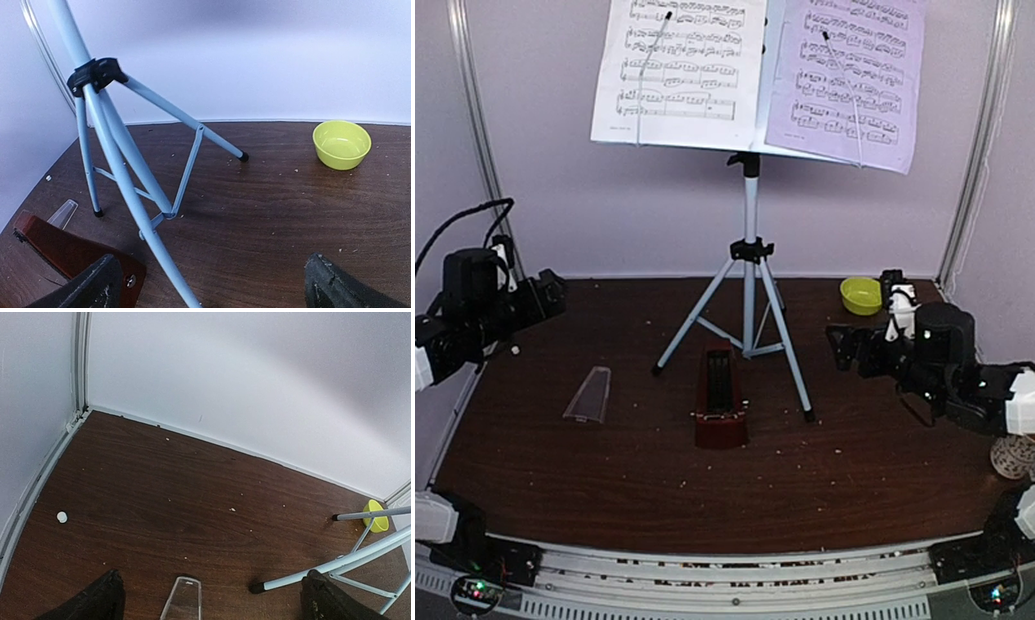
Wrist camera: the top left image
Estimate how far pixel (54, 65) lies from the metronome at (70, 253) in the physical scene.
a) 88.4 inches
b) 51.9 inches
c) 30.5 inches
c

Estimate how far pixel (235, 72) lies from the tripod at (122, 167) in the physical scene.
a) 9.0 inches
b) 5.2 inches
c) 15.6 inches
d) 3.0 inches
c

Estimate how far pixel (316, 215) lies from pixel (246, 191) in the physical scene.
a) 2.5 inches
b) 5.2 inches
b

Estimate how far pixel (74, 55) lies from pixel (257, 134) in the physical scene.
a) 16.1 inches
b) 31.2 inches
a

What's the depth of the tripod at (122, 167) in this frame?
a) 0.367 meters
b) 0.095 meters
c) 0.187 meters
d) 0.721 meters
c

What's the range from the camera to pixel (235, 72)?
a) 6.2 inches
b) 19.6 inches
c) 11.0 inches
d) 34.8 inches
b

